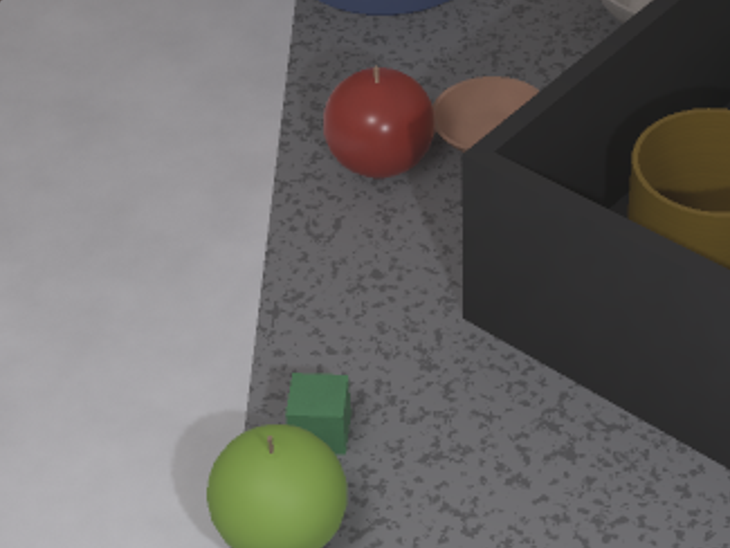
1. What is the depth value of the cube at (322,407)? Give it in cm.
approx. 90.9 cm
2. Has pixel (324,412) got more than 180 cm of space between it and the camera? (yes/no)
no
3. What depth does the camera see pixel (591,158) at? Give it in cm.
approx. 100.1 cm
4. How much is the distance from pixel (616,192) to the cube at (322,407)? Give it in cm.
approx. 24.8 cm
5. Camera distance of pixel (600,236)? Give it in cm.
approx. 87.1 cm
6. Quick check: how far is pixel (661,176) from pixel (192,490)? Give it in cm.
approx. 31.5 cm
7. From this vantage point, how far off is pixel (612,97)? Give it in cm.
approx. 98.7 cm
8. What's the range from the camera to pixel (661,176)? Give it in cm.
approx. 98.9 cm
